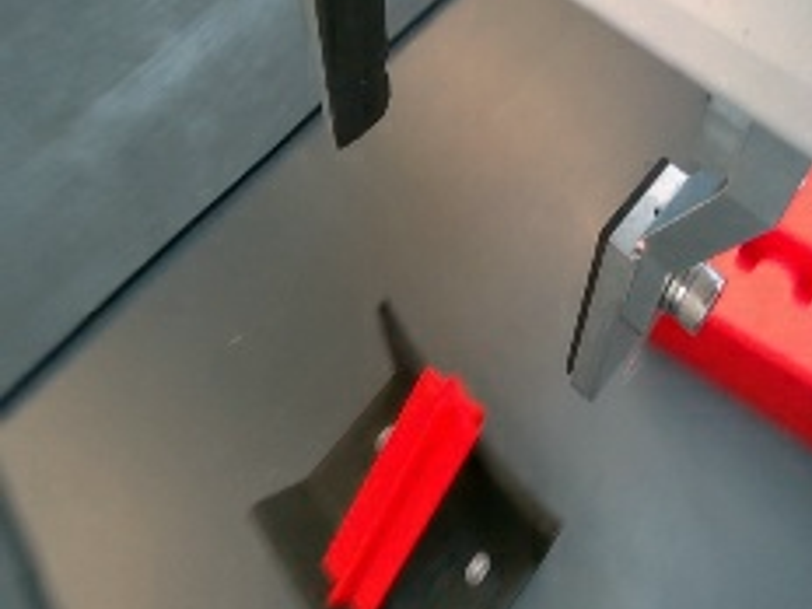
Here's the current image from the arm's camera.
| width of the star at pixel (404, 484) in scene | 3.8 cm |
